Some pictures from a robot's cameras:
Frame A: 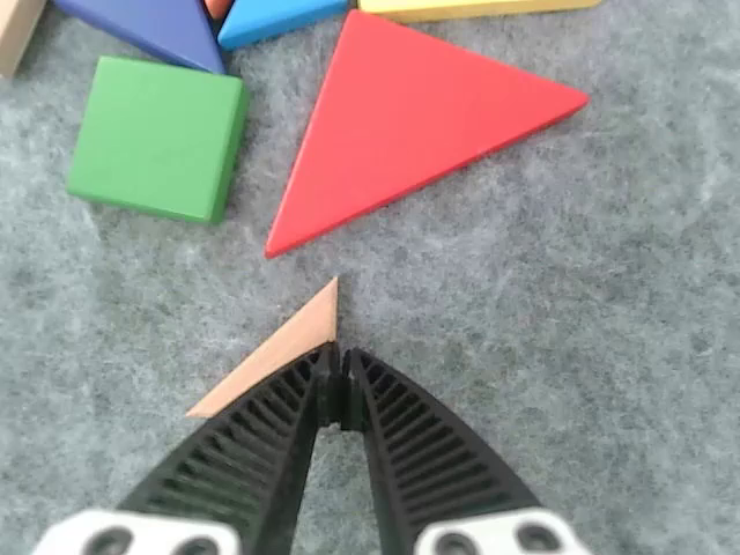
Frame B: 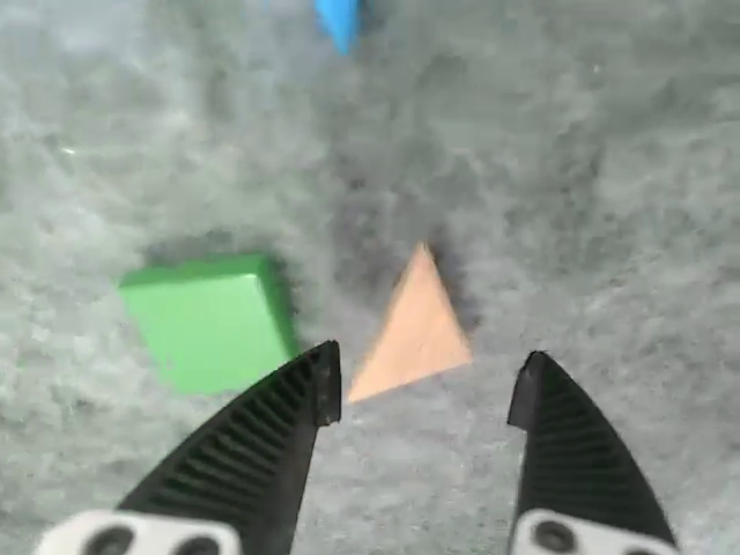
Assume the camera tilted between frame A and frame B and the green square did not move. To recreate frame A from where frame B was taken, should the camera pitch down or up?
down
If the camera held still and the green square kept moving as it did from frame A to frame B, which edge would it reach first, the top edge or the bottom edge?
the bottom edge
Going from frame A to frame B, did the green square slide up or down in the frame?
down
